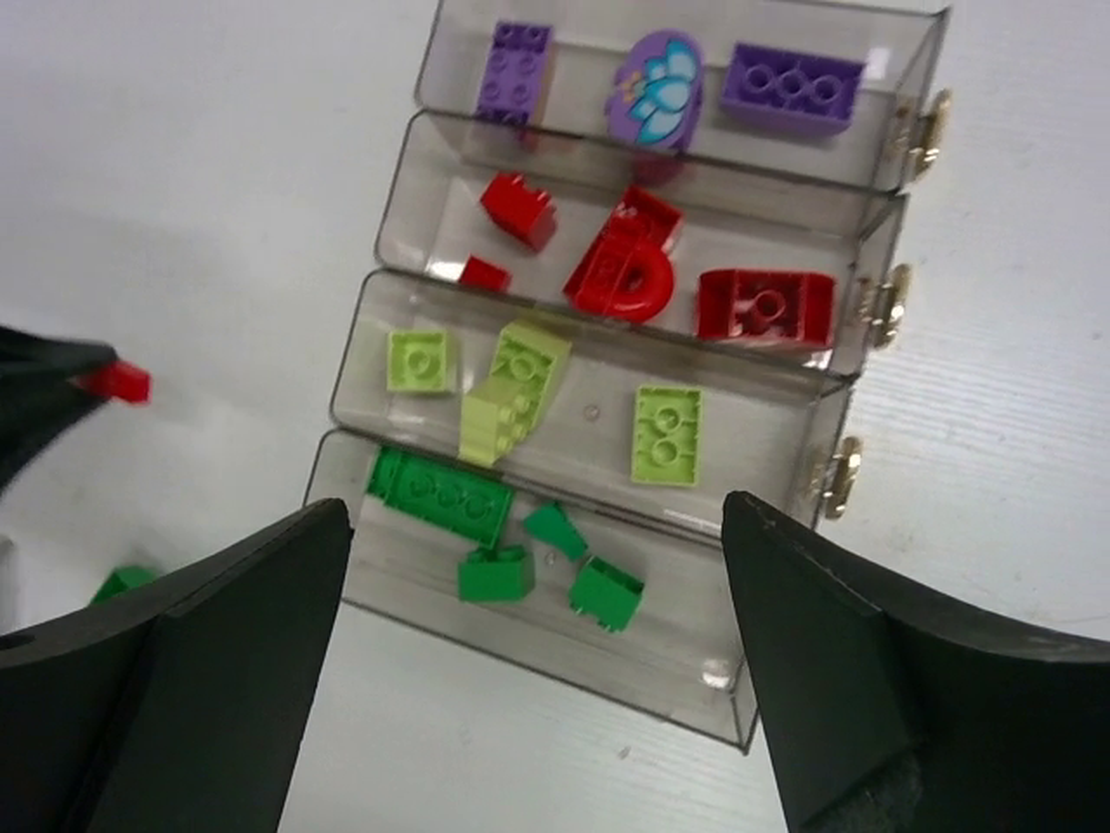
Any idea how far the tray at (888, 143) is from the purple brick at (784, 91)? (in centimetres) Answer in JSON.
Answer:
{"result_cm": 6}
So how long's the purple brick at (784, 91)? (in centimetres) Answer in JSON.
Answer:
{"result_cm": 6}
